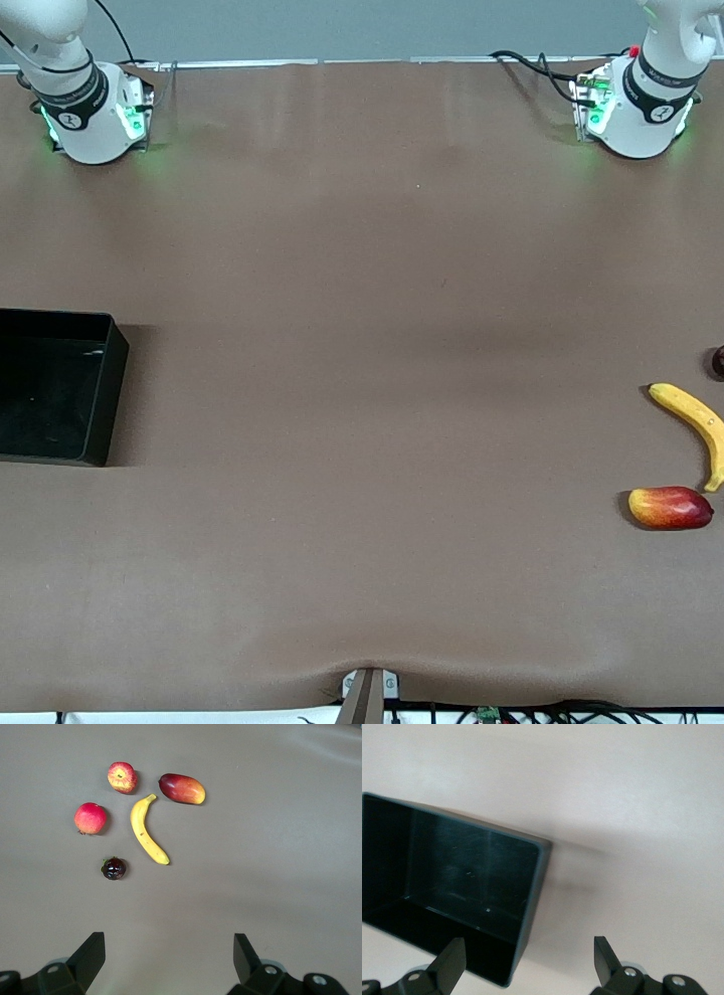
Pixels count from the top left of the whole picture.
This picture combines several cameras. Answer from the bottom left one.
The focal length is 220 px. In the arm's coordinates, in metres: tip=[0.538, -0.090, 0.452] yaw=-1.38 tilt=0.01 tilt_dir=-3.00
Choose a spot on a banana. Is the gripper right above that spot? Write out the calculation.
Banana: pixel (144, 832)
Going straight down, the gripper lands at: (179, 868)
Offset right in the picture ≈ -0.088 m
Offset up in the picture ≈ 0.102 m
Picture right, in the arm's axes = (cos(yaw), sin(yaw)) = (cos(-1.38), sin(-1.38)) = (0.190, -0.982)
Picture up, in the arm's axes = (-sin(yaw), cos(yaw)) = (0.982, 0.190)
Move = offset right × picture right + offset up × picture up = -0.088 × (0.190, -0.982) + 0.102 × (0.982, 0.190) = (0.083, 0.106) m
Target = tip + move = (0.538, -0.090) + (0.083, 0.106) = (0.621, 0.016) m
Distance to move = √(0.083² + 0.106²) = 0.135 m
Lined up (within 0.02 m)? 0.135 ≥ 0.02, so no
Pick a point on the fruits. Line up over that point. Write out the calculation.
Fruits: pixel (114, 869)
Going straight down, the gripper lands at: (179, 868)
Offset right in the picture ≈ -0.169 m
Offset up in the picture ≈ 0.007 m
Picture right, in the arm's axes = (cos(yaw), sin(yaw)) = (cos(-1.38), sin(-1.38)) = (0.190, -0.982)
Picture up, in the arm's axes = (-sin(yaw), cos(yaw)) = (0.982, 0.190)
Move = offset right × picture right + offset up × picture up = -0.169 × (0.190, -0.982) + 0.007 × (0.982, 0.190) = (-0.025, 0.167) m
Target = tip + move = (0.538, -0.090) + (-0.025, 0.167) = (0.513, 0.077) m
Distance to move = √((-0.025)² + 0.167²) = 0.169 m
Lined up already (within 0.02 m)? 0.169 ≥ 0.02, so no
